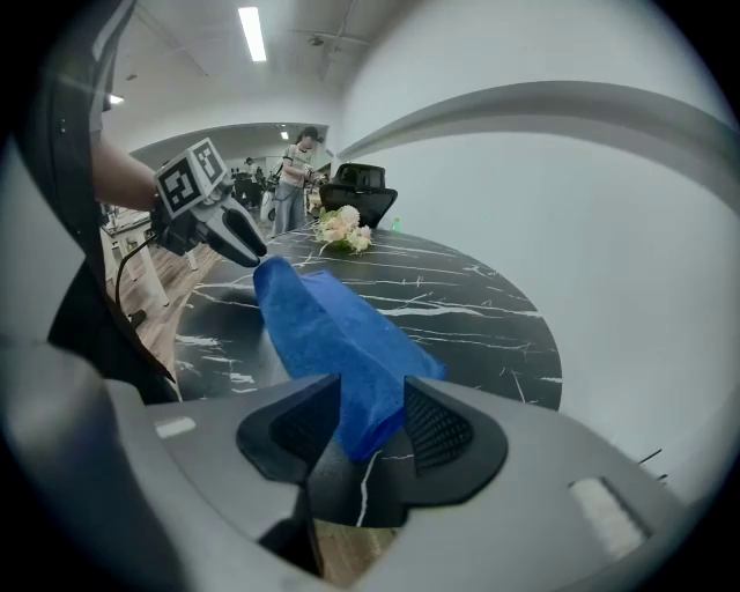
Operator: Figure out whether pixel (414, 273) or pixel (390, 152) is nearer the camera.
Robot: It's pixel (414, 273).
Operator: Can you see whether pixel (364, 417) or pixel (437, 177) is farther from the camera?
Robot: Probably pixel (437, 177).
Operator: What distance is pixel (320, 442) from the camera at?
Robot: Looks like 80 millimetres.
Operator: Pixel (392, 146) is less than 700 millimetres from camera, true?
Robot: No.
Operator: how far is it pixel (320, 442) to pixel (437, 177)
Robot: That's roughly 1336 millimetres.
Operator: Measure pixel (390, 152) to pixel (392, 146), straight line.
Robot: They're about 63 millimetres apart.
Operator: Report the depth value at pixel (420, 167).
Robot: The camera is 1131 millimetres from pixel (420, 167).
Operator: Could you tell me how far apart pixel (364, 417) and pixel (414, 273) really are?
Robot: Straight line: 327 millimetres.
